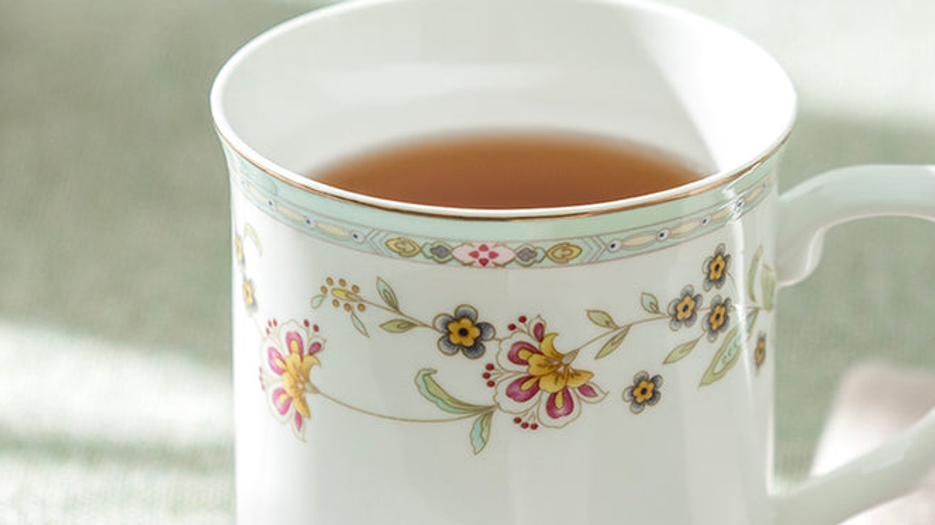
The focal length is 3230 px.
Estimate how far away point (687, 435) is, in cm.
44.9
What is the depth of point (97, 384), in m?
0.58
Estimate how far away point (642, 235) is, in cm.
43.2
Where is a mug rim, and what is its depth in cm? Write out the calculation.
Pixel: (499, 213)
Edges: (210, 103), (792, 110)
Span in pixels = sqrt((792 - 210)**2 + (110 - 103)**2) = 582 px
Physical span ~ 7.9 cm
Depth = focal length * physical span / span in pixels = 3230 * 7.9 / 582 = 43.8 cm
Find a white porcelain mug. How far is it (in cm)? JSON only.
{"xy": [535, 397], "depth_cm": 43.6}
